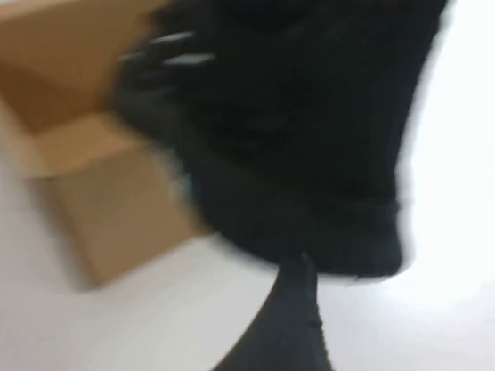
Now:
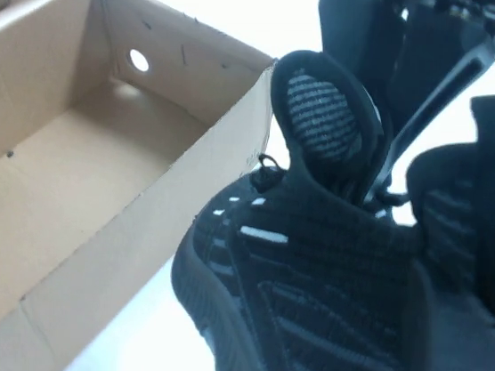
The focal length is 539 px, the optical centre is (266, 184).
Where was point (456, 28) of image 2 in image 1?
out of view
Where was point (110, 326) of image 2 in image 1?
[198, 248]
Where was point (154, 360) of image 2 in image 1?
[229, 286]
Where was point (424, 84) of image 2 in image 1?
out of view
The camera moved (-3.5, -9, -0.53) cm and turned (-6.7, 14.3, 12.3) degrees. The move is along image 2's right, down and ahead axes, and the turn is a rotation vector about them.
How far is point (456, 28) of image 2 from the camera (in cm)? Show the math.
Same point in image 1: out of view, so can't triangulate
Depth by eye: about 17.1 cm
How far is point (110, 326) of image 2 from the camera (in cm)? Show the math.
Same point in image 1: (198, 248)
Lens distortion: small
With the camera's turn undone = (198, 248) rotated by (6.7, -14.3, -12.3) degrees = (66, 216)
Parallax in y = 216 - 326 = -110 px
Pixels from centre = 216 - 184 = 32 px
Depth = (focal length * move down - pixels from centre * move ahead) / parallax = (539 * (-9) - 32 * (-0.53)) / (-110) = (-4851 - (-16.96)) / (-110) = -4834.04 / (-110) = 43.9 cm
